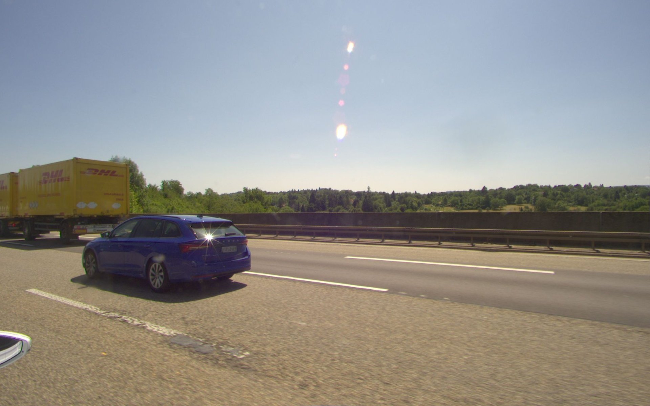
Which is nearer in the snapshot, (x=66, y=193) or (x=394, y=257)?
(x=394, y=257)

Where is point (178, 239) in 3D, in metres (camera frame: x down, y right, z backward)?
(0.55, -2.72, -6.17)

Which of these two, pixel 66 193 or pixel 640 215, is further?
pixel 66 193

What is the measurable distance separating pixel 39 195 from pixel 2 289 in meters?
14.9

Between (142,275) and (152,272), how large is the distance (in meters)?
0.39

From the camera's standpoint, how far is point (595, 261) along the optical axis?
10.2 m

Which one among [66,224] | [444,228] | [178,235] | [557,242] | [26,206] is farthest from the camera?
[26,206]

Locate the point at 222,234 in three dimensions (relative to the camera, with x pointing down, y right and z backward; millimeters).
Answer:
(472, -1945, -6317)

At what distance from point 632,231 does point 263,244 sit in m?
14.5

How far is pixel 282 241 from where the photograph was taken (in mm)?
17841

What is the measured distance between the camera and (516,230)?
45.3 feet

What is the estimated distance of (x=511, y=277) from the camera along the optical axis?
7841 mm

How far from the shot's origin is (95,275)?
302 inches

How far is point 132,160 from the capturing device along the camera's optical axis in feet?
175

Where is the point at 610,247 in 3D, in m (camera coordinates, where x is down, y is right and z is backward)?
(1.35, 10.46, -12.20)

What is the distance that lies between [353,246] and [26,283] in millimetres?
11035

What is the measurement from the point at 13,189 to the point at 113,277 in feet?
63.2

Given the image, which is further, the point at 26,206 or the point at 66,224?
the point at 26,206

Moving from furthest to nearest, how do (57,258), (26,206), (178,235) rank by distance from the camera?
(26,206)
(57,258)
(178,235)

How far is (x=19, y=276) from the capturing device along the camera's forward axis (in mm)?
7961

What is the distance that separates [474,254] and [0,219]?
29288 millimetres

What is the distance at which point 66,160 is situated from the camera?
1632cm

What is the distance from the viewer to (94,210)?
646 inches
